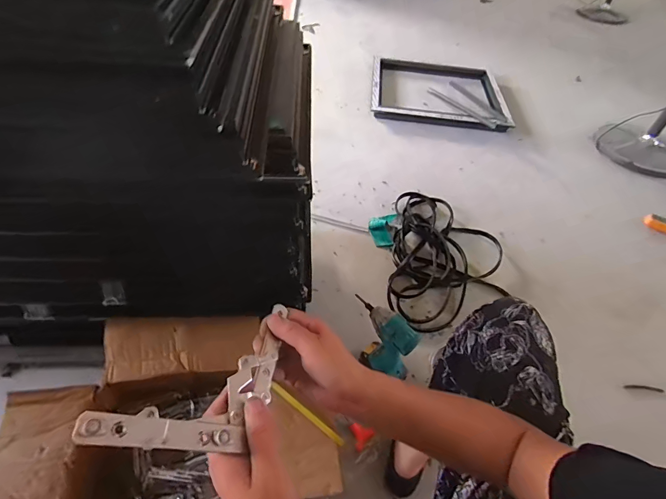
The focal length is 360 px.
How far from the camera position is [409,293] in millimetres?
1172

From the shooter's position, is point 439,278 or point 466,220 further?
point 466,220

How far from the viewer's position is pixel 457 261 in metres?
1.270

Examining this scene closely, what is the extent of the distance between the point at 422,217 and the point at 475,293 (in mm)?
358

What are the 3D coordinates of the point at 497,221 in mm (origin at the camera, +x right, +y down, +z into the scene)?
(691, -120, 1510)

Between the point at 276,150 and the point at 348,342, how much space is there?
687mm

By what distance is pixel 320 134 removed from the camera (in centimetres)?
162.2

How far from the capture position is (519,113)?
6.508 ft

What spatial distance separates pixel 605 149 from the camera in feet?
5.962

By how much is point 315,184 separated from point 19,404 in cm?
114.9

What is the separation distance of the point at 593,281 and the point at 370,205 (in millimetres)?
842

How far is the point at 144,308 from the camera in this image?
82.6cm

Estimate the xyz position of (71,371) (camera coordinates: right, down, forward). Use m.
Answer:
(-0.687, 0.321, 0.959)

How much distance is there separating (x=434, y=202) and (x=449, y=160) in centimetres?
48.3

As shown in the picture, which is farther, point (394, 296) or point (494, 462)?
point (394, 296)

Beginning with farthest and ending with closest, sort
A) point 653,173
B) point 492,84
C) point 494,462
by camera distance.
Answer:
point 492,84 > point 653,173 > point 494,462

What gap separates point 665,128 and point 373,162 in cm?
153.4

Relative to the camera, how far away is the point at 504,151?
1791mm

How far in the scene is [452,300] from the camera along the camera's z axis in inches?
46.85

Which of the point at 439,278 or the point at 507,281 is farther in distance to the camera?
the point at 507,281

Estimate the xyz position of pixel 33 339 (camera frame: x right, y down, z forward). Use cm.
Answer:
(-74.9, 22.6, 91.3)

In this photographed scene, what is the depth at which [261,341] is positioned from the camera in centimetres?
37.6

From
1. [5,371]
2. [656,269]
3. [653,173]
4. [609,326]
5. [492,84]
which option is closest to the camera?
[5,371]
